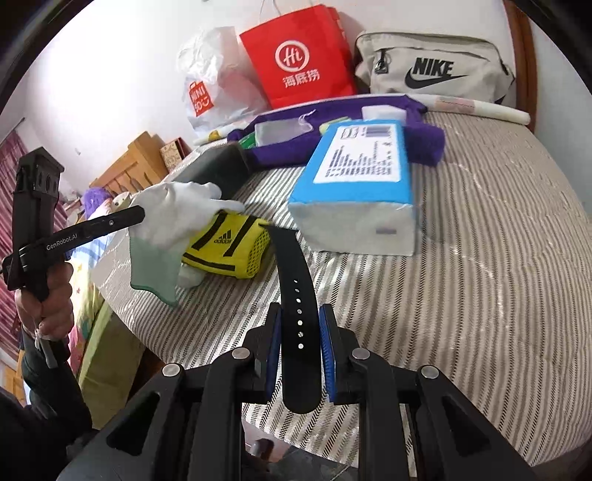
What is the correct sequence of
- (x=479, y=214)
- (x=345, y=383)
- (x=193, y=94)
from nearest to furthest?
(x=345, y=383)
(x=479, y=214)
(x=193, y=94)

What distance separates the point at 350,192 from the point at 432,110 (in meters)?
0.38

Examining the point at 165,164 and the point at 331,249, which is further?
the point at 165,164

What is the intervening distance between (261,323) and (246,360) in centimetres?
10.3

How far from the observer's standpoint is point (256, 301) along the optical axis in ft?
0.62

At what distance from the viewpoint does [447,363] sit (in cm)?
11.0

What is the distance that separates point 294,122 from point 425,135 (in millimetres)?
289

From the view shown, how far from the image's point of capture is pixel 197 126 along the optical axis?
582 mm

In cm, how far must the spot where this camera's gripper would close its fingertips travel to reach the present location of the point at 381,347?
5.9

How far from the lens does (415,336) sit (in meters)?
0.13

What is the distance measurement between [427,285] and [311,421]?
124mm

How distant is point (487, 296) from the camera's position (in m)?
0.12

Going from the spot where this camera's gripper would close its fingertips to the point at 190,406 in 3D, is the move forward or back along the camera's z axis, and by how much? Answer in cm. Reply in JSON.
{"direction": "back", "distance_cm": 7.1}

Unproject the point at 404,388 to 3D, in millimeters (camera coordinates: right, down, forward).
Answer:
(35, 46, 61)

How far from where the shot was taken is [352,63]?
402mm

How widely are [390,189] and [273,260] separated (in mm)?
122

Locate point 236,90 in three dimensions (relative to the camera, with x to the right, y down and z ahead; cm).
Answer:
(-17.0, -42.6, 47.4)

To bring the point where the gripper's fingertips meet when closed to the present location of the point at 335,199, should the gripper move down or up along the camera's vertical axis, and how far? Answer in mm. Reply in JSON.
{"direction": "up", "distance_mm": 70}

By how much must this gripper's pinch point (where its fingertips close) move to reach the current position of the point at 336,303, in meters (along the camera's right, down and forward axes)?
(0.026, 0.002, 0.036)

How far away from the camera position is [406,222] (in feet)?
0.45

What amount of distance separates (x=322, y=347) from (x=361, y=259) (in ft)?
0.33

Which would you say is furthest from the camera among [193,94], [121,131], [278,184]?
[121,131]

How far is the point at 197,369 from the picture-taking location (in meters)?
0.07

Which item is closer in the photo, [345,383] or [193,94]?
[345,383]

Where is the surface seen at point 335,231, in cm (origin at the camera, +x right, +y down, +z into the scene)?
(2.6, -1.5, 16.8)

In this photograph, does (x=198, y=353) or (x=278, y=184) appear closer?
(x=198, y=353)

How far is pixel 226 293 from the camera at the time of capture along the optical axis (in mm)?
204
